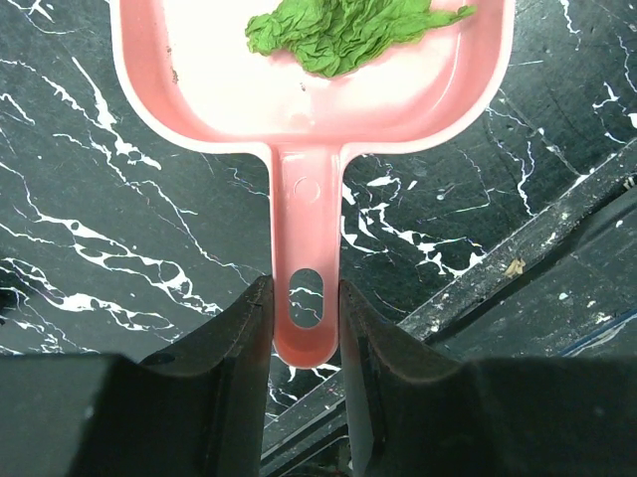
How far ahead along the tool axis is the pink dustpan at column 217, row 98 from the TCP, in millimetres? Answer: 76 millimetres
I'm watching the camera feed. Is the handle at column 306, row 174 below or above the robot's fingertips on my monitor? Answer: above
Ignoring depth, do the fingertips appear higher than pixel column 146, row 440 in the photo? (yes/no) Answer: yes
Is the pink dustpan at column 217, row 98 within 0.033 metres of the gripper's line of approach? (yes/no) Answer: no
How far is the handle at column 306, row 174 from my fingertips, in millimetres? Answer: 44 millimetres
